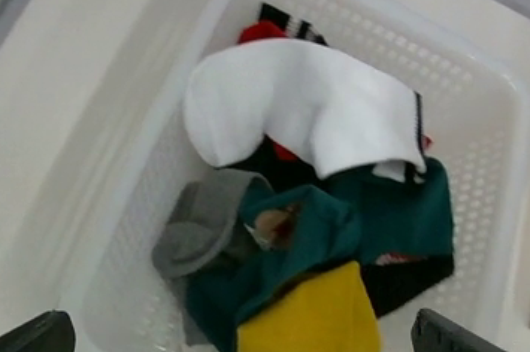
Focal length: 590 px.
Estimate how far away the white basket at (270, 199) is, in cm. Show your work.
Real size ≈ 26.5 cm
Opposite edges: (137, 145), (502, 294)
Size in the image = √((502 - 137)² + (294 - 145)²) = 394 px
Distance = focal length × real size / size in the image = 590 × 26.5 / 394 = 39.7 cm
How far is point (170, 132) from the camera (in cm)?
39.8
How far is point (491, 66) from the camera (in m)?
0.464
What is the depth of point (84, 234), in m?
0.448
